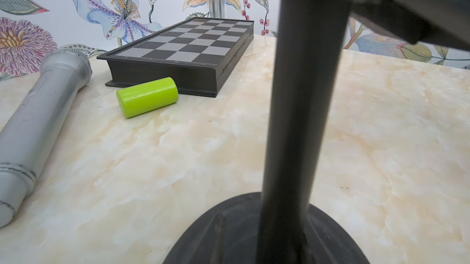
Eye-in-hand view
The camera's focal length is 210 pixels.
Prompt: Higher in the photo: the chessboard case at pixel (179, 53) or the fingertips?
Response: the chessboard case at pixel (179, 53)

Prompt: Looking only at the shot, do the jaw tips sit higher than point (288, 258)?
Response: yes

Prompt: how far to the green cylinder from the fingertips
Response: approx. 19.0 centimetres

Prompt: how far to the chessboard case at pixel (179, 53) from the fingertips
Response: approx. 26.6 centimetres

